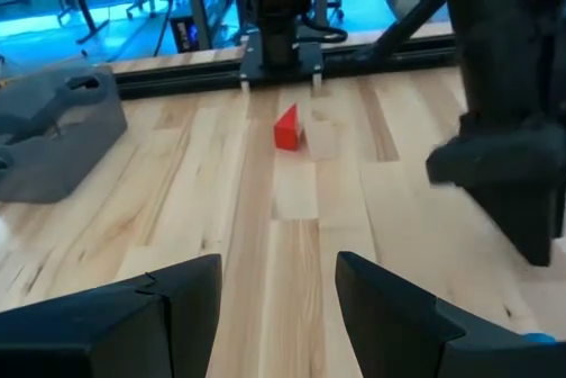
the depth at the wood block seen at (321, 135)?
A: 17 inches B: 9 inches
A
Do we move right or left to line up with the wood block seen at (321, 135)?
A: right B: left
A
